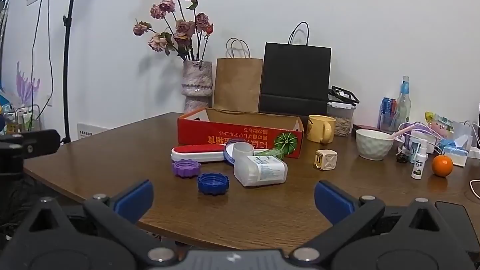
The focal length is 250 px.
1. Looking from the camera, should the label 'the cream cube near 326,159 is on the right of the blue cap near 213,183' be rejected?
no
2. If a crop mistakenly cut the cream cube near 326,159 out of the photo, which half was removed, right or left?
right
